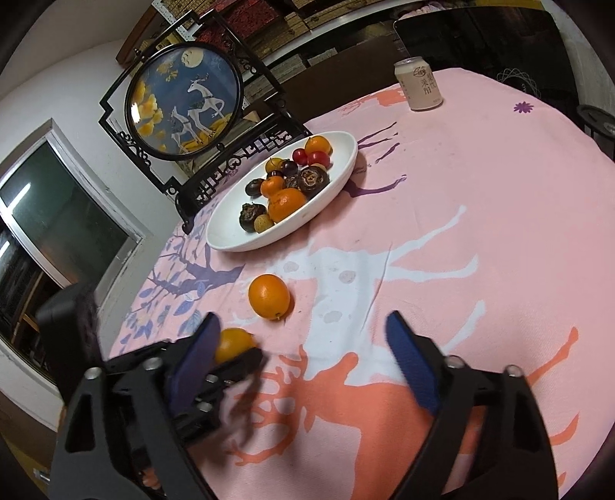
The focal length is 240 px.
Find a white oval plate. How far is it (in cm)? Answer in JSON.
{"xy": [225, 235], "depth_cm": 34.0}
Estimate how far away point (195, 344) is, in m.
0.09
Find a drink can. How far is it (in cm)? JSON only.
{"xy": [415, 77], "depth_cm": 26.6}
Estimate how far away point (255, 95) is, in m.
1.10
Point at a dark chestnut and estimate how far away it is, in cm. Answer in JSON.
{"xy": [250, 210], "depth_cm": 30.2}
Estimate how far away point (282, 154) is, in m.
0.42
